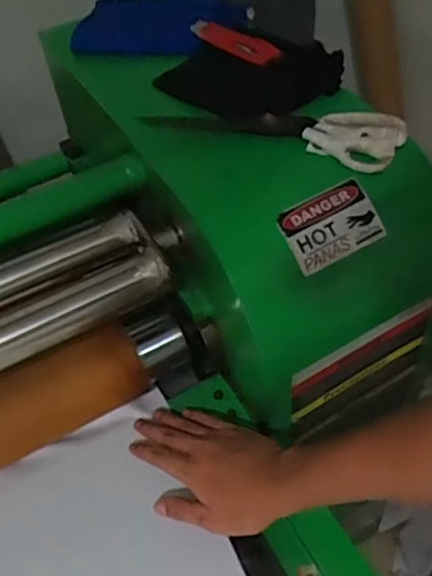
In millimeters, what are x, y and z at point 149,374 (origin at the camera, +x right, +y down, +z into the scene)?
(-77, 101, 724)

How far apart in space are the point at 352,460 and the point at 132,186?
0.37m

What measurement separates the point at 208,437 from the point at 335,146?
13.40 inches

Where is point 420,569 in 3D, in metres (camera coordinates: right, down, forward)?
(0.440, 0.601, 1.327)

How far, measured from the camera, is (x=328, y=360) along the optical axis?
0.68m

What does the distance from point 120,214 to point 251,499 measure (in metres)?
0.33

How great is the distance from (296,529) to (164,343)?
0.25 m

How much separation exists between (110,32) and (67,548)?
67.7 centimetres

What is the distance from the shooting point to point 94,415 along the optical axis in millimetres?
711

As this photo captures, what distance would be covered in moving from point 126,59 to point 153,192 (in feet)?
0.79

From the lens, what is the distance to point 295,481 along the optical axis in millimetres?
555

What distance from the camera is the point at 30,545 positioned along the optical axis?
2.155ft

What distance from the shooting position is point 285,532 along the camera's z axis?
24.98 inches

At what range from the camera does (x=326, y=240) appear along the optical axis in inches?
24.19

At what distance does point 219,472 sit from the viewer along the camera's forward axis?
0.59m

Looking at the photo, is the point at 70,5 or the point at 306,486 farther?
the point at 70,5

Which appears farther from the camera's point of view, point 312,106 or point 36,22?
point 36,22

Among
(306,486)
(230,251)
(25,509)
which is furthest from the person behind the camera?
(230,251)

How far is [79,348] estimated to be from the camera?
67.9cm

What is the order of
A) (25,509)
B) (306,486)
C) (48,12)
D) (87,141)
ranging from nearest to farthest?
(306,486) → (25,509) → (87,141) → (48,12)

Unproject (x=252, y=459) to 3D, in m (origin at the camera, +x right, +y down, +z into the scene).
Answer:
(0.035, 0.162, 0.587)

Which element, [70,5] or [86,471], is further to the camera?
[70,5]

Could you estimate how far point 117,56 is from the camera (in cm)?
81.7
